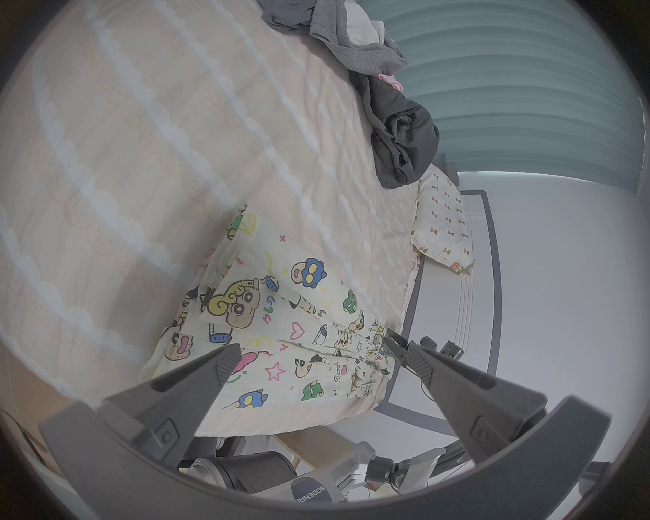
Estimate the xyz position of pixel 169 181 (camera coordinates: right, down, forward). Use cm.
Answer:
(-12.2, -6.2, 10.5)

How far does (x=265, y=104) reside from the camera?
160 millimetres

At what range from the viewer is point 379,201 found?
0.421 metres

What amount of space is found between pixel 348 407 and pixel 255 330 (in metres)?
0.425

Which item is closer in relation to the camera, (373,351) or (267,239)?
(267,239)

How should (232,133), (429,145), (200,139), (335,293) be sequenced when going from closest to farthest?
(200,139) < (232,133) < (335,293) < (429,145)

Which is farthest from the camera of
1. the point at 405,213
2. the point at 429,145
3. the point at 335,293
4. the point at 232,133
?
the point at 405,213

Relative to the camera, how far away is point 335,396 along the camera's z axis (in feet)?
1.081

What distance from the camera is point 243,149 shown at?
0.151m

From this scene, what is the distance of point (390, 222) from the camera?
0.492 meters

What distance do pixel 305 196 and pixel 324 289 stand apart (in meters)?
0.132

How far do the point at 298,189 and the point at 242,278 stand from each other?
134mm

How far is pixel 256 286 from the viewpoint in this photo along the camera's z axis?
0.148 meters

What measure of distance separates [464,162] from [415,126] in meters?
1.418

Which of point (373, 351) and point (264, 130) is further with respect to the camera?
point (373, 351)

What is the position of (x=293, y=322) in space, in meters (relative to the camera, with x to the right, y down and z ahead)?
(-0.035, 0.070, 0.193)

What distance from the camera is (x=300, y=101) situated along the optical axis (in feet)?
0.656

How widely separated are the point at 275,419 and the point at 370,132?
2.042 ft

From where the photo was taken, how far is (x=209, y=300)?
119 mm

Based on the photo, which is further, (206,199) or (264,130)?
(264,130)

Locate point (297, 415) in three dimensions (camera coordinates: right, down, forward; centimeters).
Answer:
(-4.7, 26.4, 24.0)

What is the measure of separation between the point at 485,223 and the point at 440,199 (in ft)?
1.237

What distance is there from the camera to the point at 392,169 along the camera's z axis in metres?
0.402
